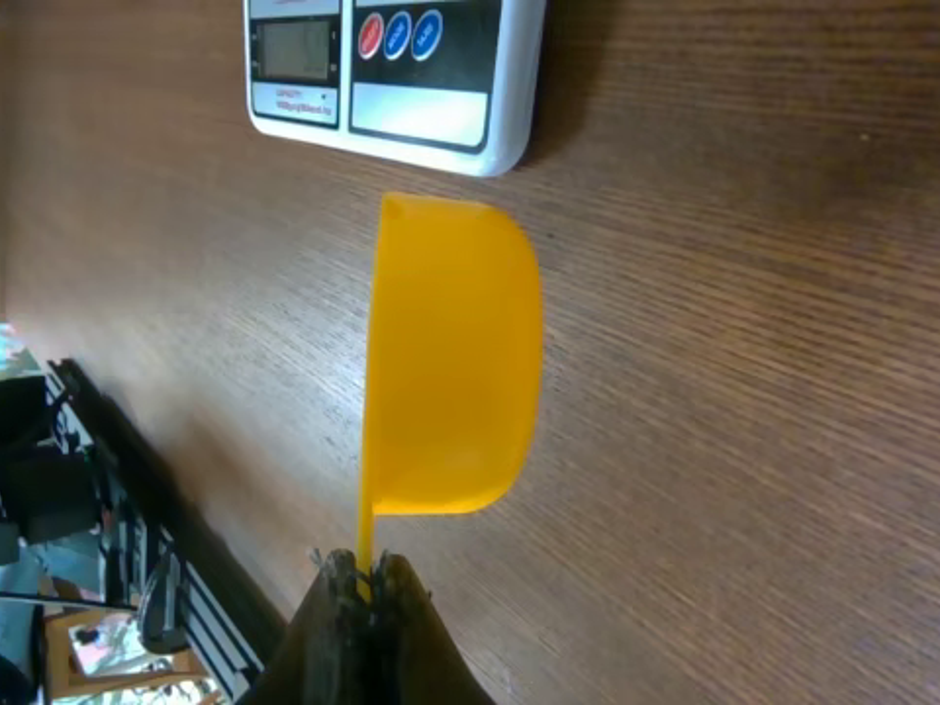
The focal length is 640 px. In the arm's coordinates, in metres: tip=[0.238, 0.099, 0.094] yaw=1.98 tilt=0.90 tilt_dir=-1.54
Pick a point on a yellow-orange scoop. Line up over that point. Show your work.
Yellow-orange scoop: at (453, 382)
Going straight down, the gripper lands at: (691, 450)
Offset right in the picture ~ 0.000 m
Offset up in the picture ~ 0.028 m
Picture right, in the arm's axes = (cos(yaw), sin(yaw)) = (cos(1.98), sin(1.98)) = (-0.398, 0.917)
Picture up, in the arm's axes = (-sin(yaw), cos(yaw)) = (-0.917, -0.398)
Move = offset right * picture right + offset up * picture up = 0.000 * (-0.398, 0.917) + 0.028 * (-0.917, -0.398) = (-0.026, -0.011) m
New position = tip + move = (0.238, 0.099) + (-0.026, -0.011) = (0.212, 0.088) m
Length of the move = sqrt((-0.026)**2 + (-0.011)**2) = 0.028 m
Lined up before moving (within 0.02 m)? 0.028 >= 0.02, so no
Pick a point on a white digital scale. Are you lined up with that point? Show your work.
White digital scale: at (392, 79)
Going straight down, the gripper lands at: (691, 450)
Offset right in the picture ~ -0.096 m
Offset up in the picture ~ 0.107 m
Picture right, in the arm's axes = (cos(yaw), sin(yaw)) = (cos(1.98), sin(1.98)) = (-0.398, 0.917)
Picture up, in the arm's axes = (-sin(yaw), cos(yaw)) = (-0.917, -0.398)
Move = offset right * picture right + offset up * picture up = -0.096 * (-0.398, 0.917) + 0.107 * (-0.917, -0.398) = (-0.060, -0.131) m
New position = tip + move = (0.238, 0.099) + (-0.060, -0.131) = (0.178, -0.032) m
Length of the move = sqrt((-0.060)**2 + (-0.131)**2) = 0.144 m
Lined up (within 0.02 m)? 0.144 >= 0.02, so no
